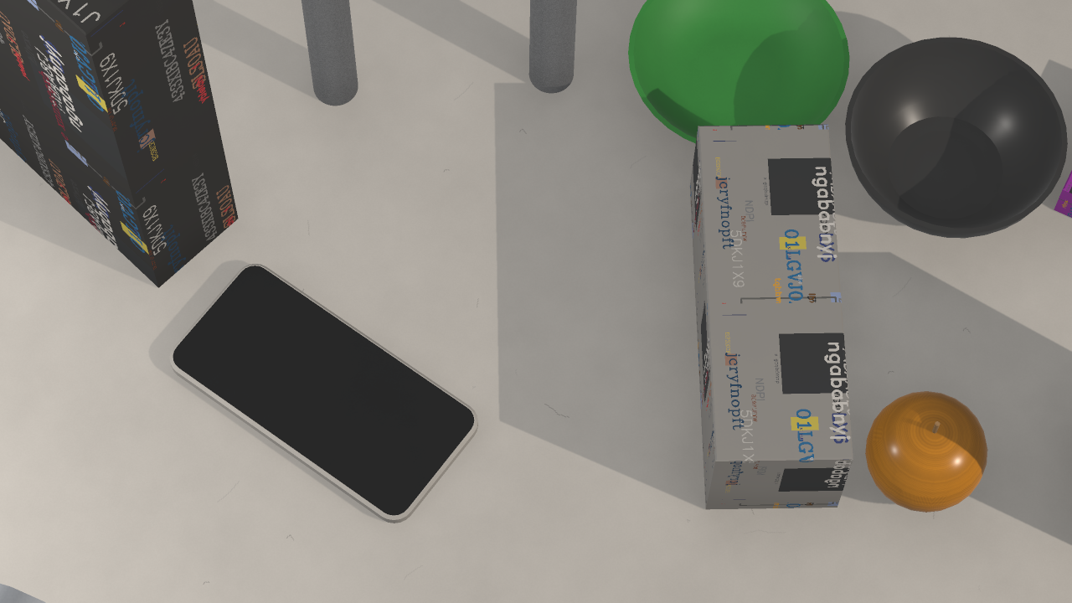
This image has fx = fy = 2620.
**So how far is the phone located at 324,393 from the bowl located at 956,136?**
My estimate is 0.4 meters.

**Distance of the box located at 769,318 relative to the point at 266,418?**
Roughly 0.3 meters.

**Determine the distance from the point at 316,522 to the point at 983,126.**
approx 0.4 meters

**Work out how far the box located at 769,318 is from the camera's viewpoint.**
The box located at 769,318 sits about 1.3 meters away.

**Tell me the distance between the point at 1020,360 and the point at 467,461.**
0.3 meters or so.

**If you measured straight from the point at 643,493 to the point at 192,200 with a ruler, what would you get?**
Approximately 0.3 meters.

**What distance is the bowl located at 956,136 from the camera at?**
Approximately 1.5 meters.

